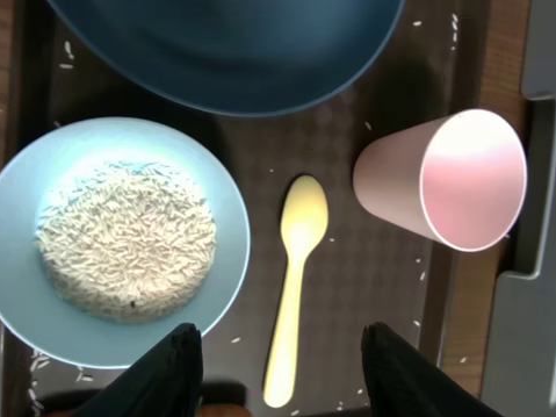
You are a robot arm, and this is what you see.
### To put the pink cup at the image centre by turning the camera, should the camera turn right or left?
right

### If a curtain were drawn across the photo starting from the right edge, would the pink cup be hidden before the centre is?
yes

